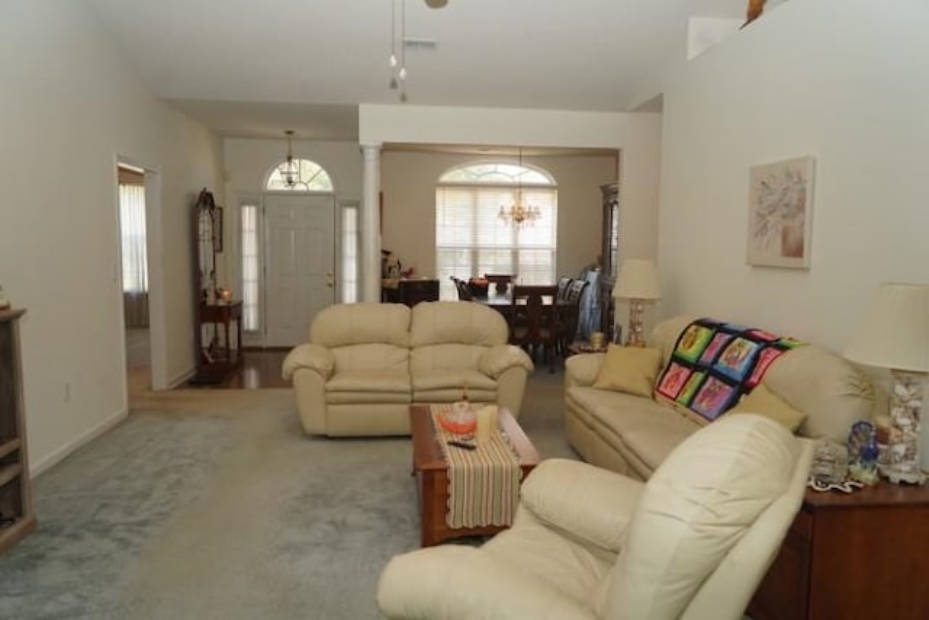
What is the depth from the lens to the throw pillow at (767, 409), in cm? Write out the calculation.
Edge pixels: (741, 398), (805, 418)
Actual span parallel to the image plane ≈ 29.4 cm
Apparent span = √((805 - 741)² + (418 - 398)²) = 67 px
Focal length ≈ 680 px
Distance from the camera = focal length × actual span / apparent span = 680 × 29.4 / 67 = 298.4 cm
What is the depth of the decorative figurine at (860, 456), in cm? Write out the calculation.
Edge pixels: (863, 419), (863, 484)
Actual span parallel to the image plane ≈ 23.7 cm
Apparent span = 484 - 419 = 65 px
Distance from the camera = focal length × actual span / apparent span = 680 × 23.7 / 65 = 247.9 cm
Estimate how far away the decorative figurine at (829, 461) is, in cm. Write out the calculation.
Edge pixels: (829, 440), (829, 482)
Actual span parallel to the image plane ≈ 15.1 cm
Apparent span = 482 - 440 = 42 px
Distance from the camera = focal length × actual span / apparent span = 680 × 15.1 / 42 = 244.5 cm
